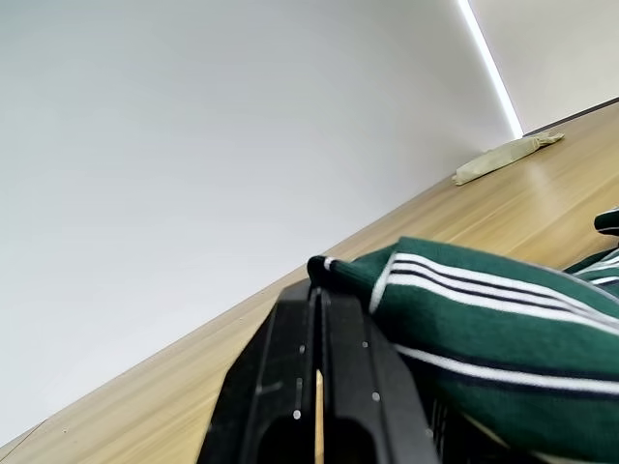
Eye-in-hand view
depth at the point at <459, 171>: 0.766m
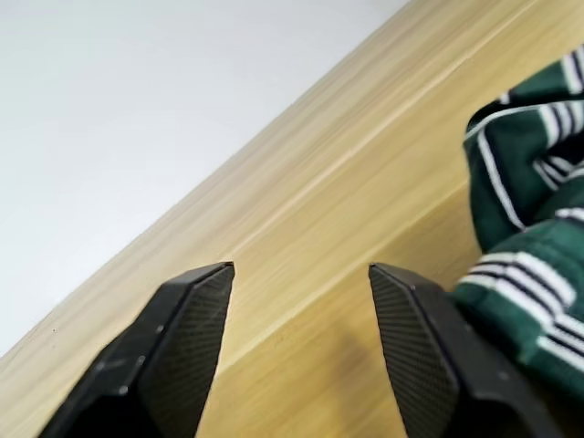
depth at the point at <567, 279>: 0.064m
